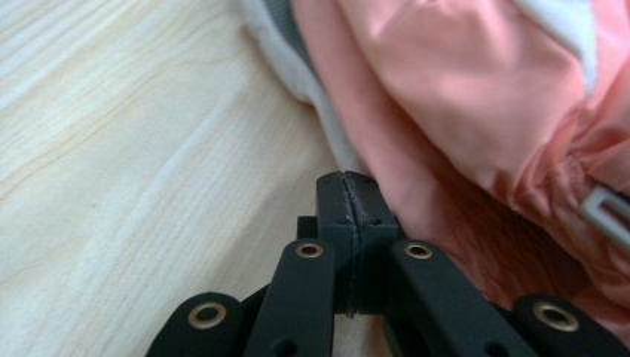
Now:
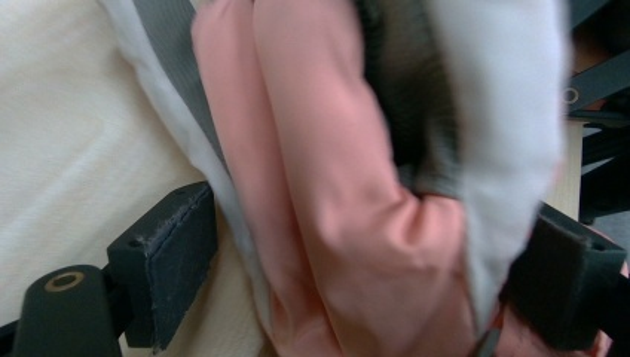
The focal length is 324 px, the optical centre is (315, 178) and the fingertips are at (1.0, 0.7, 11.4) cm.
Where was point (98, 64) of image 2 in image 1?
[227, 45]
